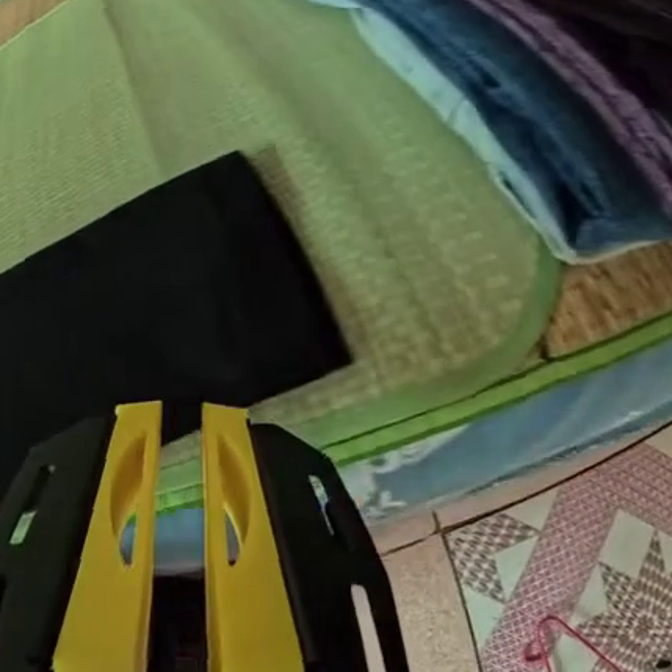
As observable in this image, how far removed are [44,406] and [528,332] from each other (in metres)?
0.465

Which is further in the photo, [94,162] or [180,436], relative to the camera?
[94,162]

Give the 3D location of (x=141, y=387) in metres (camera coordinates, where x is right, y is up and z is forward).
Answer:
(-0.177, -0.044, 0.376)

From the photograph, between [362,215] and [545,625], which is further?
[545,625]

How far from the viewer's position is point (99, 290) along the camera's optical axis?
1.392 feet

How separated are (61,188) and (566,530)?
53.29 inches

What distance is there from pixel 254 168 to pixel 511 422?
356 mm

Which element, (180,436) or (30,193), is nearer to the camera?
(180,436)

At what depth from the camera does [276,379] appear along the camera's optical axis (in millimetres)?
373

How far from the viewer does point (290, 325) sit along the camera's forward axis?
39.1 cm

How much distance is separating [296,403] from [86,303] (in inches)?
9.99

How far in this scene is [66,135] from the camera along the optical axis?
55.8cm

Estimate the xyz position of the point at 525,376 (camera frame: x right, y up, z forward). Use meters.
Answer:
(0.159, -0.027, 0.362)

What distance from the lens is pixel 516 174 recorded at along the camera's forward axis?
359mm

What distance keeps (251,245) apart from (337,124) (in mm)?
183

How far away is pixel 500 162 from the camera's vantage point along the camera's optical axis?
1.255ft

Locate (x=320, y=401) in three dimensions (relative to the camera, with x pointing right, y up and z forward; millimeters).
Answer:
(-12, -54, 370)

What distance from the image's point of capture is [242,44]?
0.570 m

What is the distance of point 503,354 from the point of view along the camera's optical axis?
36.8 centimetres

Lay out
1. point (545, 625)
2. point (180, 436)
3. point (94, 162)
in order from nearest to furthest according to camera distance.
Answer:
point (180, 436) → point (94, 162) → point (545, 625)

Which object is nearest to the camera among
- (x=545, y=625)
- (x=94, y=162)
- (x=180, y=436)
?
(x=180, y=436)

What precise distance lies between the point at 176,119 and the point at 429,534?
108.4 cm

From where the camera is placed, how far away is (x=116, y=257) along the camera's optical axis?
43.6 centimetres
